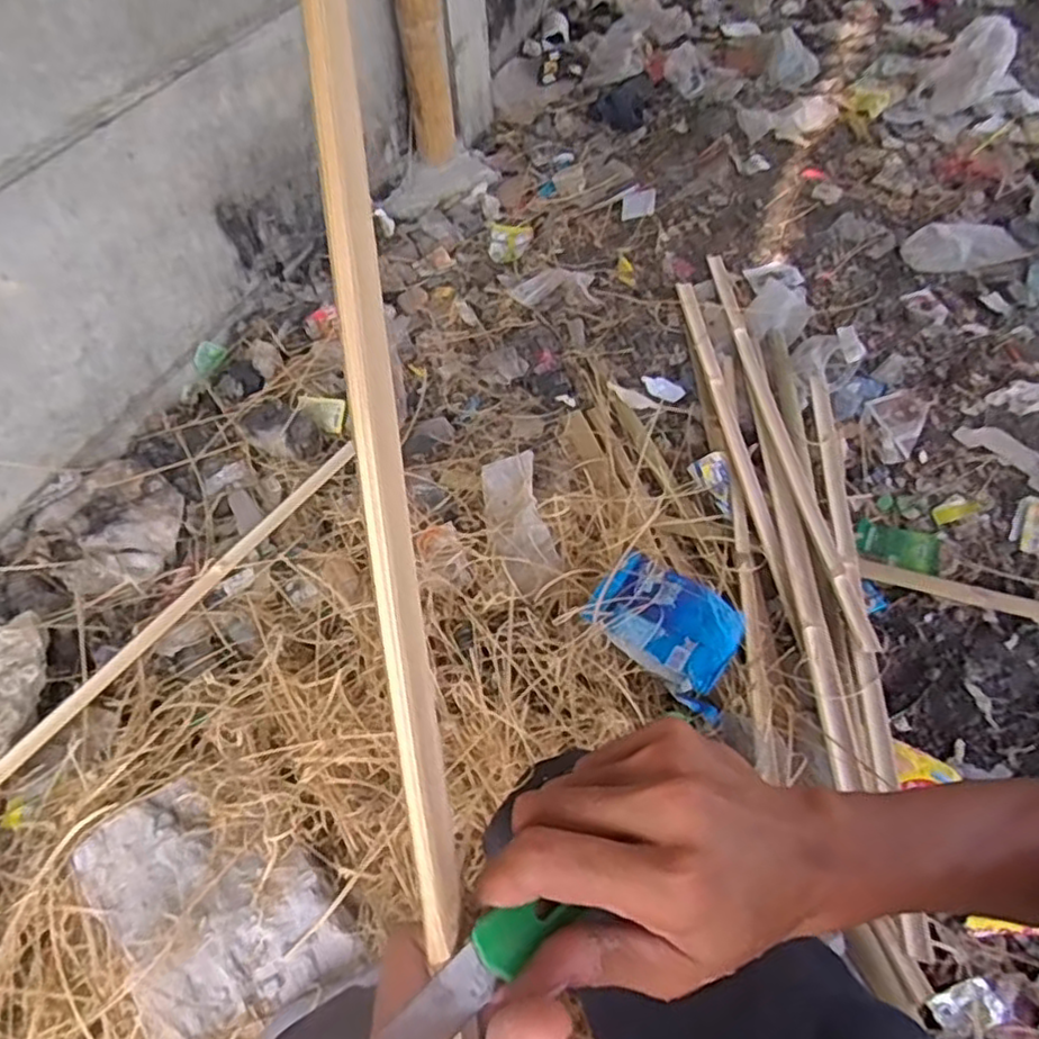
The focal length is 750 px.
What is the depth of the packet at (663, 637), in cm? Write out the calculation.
Endpoints: (588, 601), (718, 717)
Actual span ≈ 22.4 cm
Apparent span = sqrt((718 - 588)^2 + (717 - 601)^2) = 174 px
Distance from the camera = focal length * actual span / apparent span = 750 * 22.4 / 174 = 96.6 cm
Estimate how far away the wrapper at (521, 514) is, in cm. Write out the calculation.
Endpoints: (501, 459), (537, 593)
Actual span ≈ 20.5 cm
Apparent span = sqrt((537 - 501)^2 + (593 - 459)^2) = 139 px
Distance from the camera = focal length * actual span / apparent span = 750 * 20.5 / 139 = 110.6 cm
